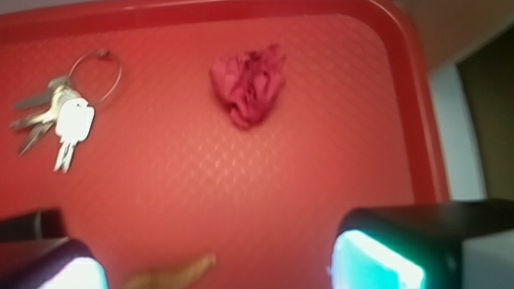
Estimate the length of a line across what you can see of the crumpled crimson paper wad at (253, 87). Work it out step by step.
Real span ≈ 4.4 cm
Opposite edges: (217, 97), (284, 80)
Span in the image = √((284 − 217)² + (97 − 80)²) = 69 px
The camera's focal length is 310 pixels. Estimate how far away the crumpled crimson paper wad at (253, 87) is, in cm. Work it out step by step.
Distance from the camera = focal length × real span / span in the image = 310 × 4.4 / 69 = 19.8 cm
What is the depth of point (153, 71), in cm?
22.9
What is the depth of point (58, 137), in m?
0.220
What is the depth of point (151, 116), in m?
0.223
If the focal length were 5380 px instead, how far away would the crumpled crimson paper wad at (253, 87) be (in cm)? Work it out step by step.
Distance from the camera = focal length × real span / span in the image = 5380 × 4.4 / 69 = 343.1 cm
